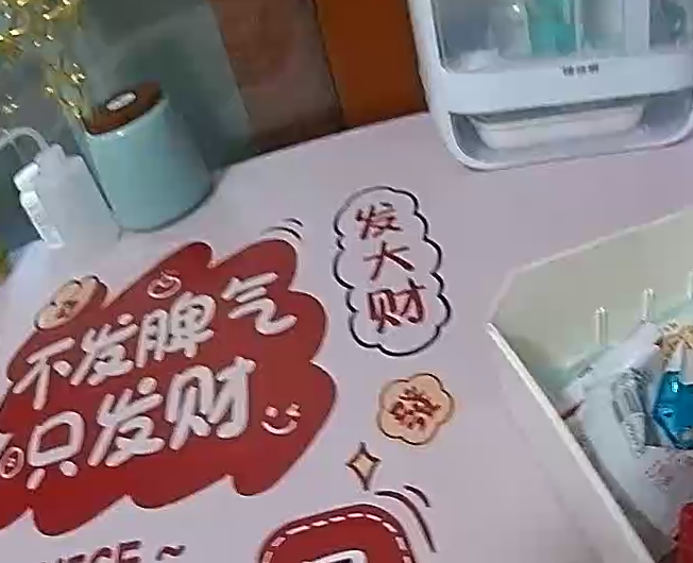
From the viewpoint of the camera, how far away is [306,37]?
0.682 metres

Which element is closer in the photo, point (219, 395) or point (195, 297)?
point (219, 395)

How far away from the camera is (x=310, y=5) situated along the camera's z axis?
656mm

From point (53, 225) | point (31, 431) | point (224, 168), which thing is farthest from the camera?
point (224, 168)

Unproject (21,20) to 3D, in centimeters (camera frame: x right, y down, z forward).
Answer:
(-36.1, -29.6, 61.2)

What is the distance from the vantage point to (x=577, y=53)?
497 mm

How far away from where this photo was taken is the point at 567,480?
0.298 meters

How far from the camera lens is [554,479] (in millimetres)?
335

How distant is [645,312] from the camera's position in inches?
15.14

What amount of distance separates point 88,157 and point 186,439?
34.9 cm

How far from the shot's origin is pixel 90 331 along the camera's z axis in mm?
565

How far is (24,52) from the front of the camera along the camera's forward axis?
25.09 inches

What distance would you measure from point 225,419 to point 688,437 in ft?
0.994

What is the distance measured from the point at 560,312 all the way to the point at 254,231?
324mm

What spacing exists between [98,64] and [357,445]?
0.531 meters

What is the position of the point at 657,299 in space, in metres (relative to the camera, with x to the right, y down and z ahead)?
(0.196, 0.006, 0.383)

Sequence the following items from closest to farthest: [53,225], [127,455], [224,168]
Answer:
[127,455]
[53,225]
[224,168]

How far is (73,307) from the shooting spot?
0.605 meters

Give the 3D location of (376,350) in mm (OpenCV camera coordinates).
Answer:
(21, 47, 450)

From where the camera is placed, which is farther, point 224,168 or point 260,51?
point 224,168

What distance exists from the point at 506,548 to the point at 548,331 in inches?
5.12

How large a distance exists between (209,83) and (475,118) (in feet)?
1.083
